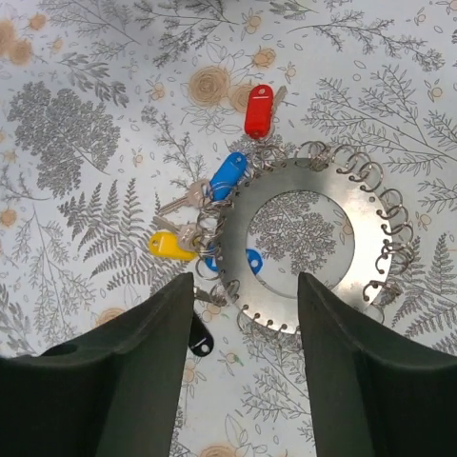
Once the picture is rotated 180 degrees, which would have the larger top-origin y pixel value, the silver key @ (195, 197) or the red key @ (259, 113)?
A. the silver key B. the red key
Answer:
B.
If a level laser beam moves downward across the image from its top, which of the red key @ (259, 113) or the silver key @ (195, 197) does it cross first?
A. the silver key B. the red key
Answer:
B.
